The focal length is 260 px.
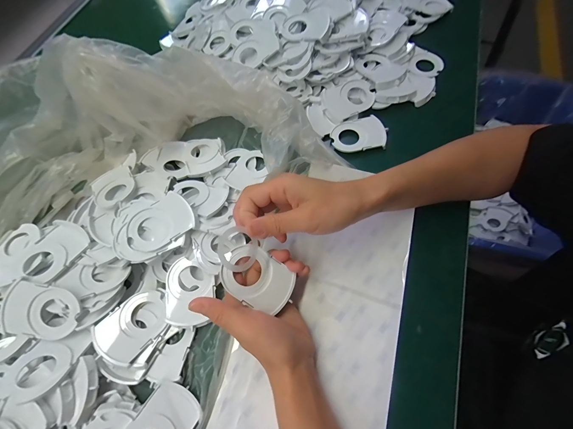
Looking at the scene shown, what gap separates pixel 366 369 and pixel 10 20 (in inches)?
114.40

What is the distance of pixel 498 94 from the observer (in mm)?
760

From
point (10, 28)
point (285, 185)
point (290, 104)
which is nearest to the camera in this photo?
point (285, 185)

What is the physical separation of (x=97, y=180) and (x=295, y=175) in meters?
0.295

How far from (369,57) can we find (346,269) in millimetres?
347

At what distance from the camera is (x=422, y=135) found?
37.5 cm

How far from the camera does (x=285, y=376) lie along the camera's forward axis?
228 millimetres

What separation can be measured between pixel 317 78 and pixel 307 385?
1.331ft

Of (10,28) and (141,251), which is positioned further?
(10,28)

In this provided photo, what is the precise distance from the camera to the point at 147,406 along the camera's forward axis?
0.265 meters

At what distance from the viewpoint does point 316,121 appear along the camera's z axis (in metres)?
0.410

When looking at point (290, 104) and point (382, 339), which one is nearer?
point (382, 339)

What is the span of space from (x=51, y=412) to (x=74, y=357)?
0.147 feet

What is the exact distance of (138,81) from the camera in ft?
1.009

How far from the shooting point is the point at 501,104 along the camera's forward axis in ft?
2.562

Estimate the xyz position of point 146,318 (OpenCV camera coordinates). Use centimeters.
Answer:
(-16.3, 12.0, 30.5)

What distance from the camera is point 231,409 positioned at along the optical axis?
267 mm

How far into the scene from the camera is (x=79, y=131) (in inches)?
14.47

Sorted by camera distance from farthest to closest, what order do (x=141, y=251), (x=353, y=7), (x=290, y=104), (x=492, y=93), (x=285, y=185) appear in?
(x=492, y=93) → (x=353, y=7) → (x=290, y=104) → (x=141, y=251) → (x=285, y=185)

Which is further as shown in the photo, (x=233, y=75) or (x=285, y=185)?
(x=233, y=75)

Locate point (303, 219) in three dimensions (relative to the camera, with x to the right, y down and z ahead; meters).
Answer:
(0.015, 0.004, 0.236)

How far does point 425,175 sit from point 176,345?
32.5 centimetres

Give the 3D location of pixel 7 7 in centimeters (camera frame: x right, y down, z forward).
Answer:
(-184.7, -136.9, 174.4)
